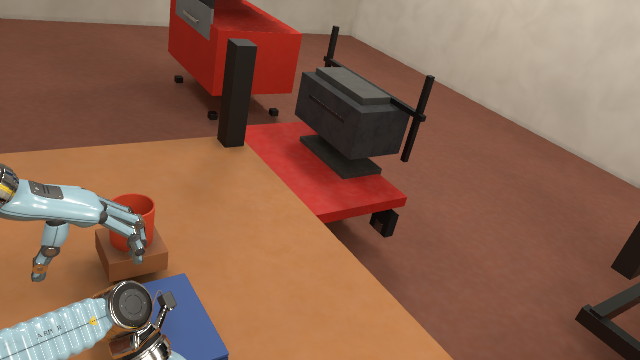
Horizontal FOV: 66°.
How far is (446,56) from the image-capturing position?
5958mm

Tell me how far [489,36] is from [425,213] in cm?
307.2

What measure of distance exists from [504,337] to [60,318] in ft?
7.374

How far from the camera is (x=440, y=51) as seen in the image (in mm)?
6024

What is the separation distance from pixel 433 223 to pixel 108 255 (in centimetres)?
245.9

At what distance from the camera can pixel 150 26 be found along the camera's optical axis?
5701 mm

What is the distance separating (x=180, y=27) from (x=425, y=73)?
11.147ft

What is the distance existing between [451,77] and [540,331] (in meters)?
4.034

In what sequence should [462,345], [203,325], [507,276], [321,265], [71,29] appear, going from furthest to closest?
[71,29] > [507,276] > [462,345] > [321,265] > [203,325]

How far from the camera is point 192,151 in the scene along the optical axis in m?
1.587

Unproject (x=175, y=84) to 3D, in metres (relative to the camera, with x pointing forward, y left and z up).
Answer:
(4.321, 1.269, 0.839)

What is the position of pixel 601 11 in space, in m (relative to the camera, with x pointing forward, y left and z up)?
(4.455, -2.550, 1.526)

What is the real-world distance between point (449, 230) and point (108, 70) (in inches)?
125.16

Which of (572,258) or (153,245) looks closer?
(153,245)

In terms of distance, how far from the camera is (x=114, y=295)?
2.031 ft

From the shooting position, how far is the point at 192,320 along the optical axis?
0.896m

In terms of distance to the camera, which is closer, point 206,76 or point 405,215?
point 405,215

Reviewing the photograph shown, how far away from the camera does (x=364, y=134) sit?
246.0 cm

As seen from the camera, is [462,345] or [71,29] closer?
[462,345]

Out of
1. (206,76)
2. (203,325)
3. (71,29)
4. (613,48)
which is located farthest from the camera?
(71,29)

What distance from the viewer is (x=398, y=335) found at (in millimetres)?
1066

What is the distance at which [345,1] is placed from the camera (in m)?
7.023

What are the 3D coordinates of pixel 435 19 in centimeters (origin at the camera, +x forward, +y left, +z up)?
(602.5, -141.5, 196.6)
